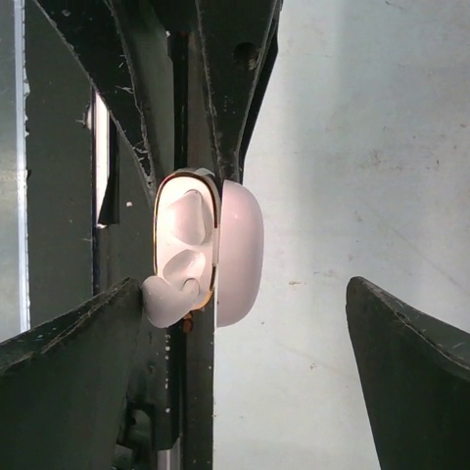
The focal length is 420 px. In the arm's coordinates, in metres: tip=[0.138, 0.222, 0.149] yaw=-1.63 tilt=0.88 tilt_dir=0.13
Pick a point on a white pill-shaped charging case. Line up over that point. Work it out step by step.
White pill-shaped charging case: at (208, 219)
Where the gripper would land: (242, 286)
Gap right in the image ≈ -0.012 m
Gap up in the image ≈ 0.023 m
Image right, in the arm's axes = (cos(yaw), sin(yaw)) = (cos(-1.63), sin(-1.63)) = (-0.059, -0.998)
Image up, in the arm's axes = (-sin(yaw), cos(yaw)) = (0.998, -0.059)
Move = gap right × image right + gap up × image up = -0.012 × (-0.059, -0.998) + 0.023 × (0.998, -0.059) = (0.024, 0.011) m
Goal = tip + move = (0.138, 0.222) + (0.024, 0.011) = (0.162, 0.233) m
Length of the move = √(0.024² + 0.011²) = 0.026 m
Lined up before the move (within 0.02 m)? 0.026 ≥ 0.02, so no
